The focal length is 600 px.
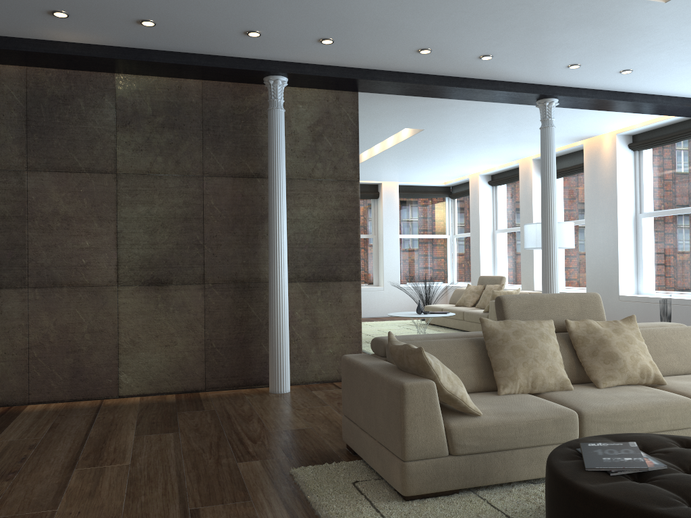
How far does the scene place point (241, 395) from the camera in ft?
17.6

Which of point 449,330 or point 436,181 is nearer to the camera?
point 449,330

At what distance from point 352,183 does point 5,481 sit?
3.89m

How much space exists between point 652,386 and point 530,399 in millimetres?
956

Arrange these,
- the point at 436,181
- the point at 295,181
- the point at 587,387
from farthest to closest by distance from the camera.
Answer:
the point at 436,181 > the point at 295,181 > the point at 587,387

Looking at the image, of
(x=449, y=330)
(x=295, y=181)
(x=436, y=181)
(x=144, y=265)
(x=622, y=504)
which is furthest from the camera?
(x=436, y=181)

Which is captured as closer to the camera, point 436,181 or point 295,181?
point 295,181

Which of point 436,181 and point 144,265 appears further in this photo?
point 436,181

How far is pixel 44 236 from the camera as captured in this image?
5.17m

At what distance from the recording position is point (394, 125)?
7874mm

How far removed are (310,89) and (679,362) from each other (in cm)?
398

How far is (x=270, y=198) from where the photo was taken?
5.49 meters

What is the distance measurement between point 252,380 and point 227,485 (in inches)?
99.7

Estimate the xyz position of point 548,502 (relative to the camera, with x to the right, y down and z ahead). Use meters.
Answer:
(0.79, 0.95, 2.32)

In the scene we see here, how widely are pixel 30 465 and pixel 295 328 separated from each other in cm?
272

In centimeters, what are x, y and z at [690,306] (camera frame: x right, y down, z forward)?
(430, 59, 745)

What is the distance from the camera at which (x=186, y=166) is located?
5527 millimetres

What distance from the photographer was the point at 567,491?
217 centimetres

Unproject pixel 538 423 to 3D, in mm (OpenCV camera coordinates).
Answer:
(980, 836, 3044)

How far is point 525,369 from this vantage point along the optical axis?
348 cm

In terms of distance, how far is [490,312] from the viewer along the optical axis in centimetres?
917

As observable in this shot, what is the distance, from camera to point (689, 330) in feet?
13.7

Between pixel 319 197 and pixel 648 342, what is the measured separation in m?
3.19
